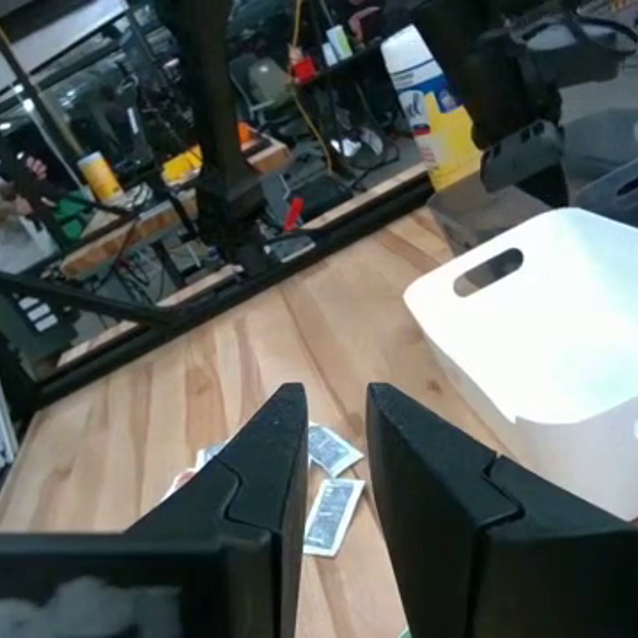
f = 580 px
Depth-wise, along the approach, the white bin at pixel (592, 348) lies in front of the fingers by 265mm.
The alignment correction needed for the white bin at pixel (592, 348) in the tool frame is 192mm to the right and 101mm down.
